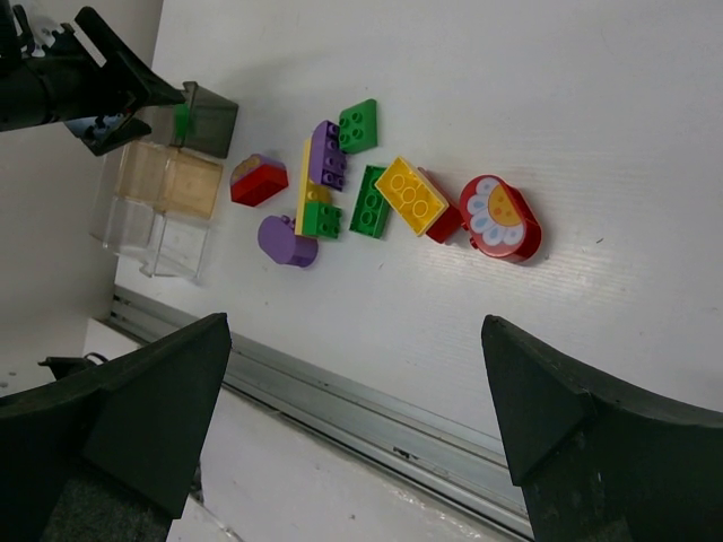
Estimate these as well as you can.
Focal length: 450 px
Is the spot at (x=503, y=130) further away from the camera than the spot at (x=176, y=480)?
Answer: yep
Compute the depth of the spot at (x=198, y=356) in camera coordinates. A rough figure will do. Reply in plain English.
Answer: The depth is 12 centimeters.
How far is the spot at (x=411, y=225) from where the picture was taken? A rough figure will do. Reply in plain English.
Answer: Looks like 34 centimeters.
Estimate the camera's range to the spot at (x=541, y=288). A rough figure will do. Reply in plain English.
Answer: 31 centimeters or so.
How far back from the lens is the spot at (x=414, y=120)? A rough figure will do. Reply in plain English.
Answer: Around 39 centimeters.
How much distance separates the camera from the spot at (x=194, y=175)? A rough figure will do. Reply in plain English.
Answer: Around 55 centimeters.
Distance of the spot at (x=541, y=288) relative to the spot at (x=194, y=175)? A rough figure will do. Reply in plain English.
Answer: Looks like 43 centimeters.
